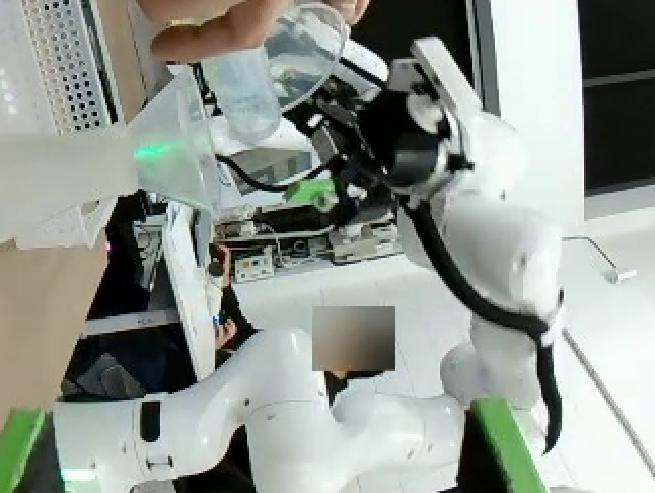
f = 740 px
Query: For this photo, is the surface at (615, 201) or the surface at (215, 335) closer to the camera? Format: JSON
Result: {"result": "surface at (215, 335)"}
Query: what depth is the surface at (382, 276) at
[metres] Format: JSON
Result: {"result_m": 4.88}
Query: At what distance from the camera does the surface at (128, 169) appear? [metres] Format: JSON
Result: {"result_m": 0.45}
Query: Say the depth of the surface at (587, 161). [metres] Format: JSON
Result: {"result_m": 5.03}
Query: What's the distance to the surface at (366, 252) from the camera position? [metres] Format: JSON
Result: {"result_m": 5.15}
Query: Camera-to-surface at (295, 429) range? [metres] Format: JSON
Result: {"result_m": 0.82}
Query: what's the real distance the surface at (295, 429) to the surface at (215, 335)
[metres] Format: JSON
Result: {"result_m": 1.63}
